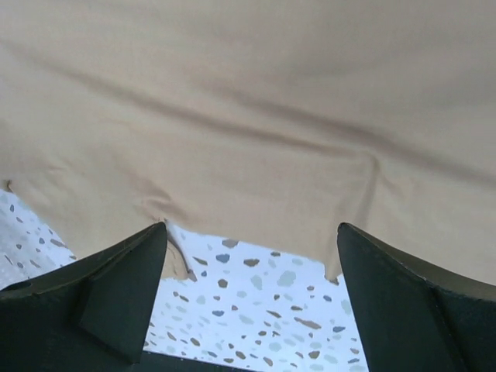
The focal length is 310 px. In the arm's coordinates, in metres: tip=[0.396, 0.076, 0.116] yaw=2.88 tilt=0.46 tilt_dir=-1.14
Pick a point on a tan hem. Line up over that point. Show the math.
Tan hem: at (256, 239)
Where the gripper would land: (293, 148)
Error right in the image ≈ -0.032 m
Error up in the image ≈ -0.102 m
Image right, in the arm's axes = (cos(yaw), sin(yaw)) = (cos(2.88), sin(2.88)) = (-0.966, 0.259)
Image up, in the arm's axes = (-sin(yaw), cos(yaw)) = (-0.259, -0.966)
Move = error right * image right + error up * image up = -0.032 * (-0.966, 0.259) + (-0.102) * (-0.259, -0.966) = (0.057, 0.090) m
New position = tip + move = (0.396, 0.076) + (0.057, 0.090) = (0.453, 0.166) m
Distance to move = sqrt(0.057^2 + 0.090^2) = 0.107 m
Lined up to begin with (within 0.02 m)? 0.107 >= 0.02, so no
